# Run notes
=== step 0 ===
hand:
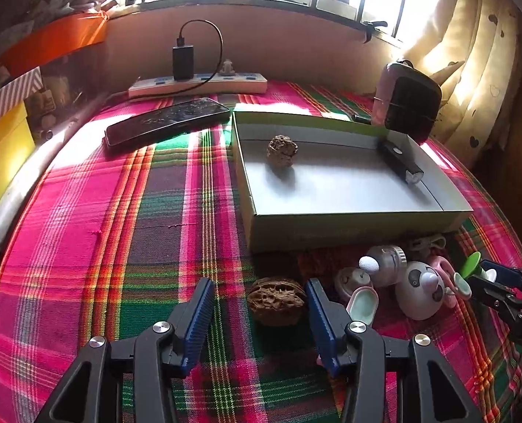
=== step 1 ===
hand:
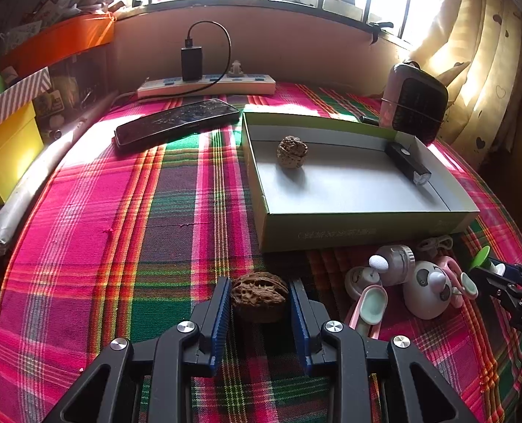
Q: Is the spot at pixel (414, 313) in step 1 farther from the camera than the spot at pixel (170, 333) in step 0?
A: yes
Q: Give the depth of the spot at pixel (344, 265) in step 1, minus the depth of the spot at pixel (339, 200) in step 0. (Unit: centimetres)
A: -4 cm
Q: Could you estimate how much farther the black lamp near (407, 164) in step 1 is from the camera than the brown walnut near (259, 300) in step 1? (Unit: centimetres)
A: 12 cm
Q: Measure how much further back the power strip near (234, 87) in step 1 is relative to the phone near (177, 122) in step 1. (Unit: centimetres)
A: 11 cm
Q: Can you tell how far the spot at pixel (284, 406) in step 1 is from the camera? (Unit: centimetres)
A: 8 cm
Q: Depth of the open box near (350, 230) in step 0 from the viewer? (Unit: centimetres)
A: 14 cm
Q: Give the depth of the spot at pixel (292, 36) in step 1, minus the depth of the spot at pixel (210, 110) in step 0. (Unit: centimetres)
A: 16 cm
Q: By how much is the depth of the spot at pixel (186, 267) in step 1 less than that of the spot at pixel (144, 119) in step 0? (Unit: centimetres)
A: 11 cm
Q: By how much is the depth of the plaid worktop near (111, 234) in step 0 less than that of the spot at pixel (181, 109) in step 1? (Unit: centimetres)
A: 14 cm
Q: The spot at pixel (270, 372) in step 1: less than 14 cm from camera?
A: yes
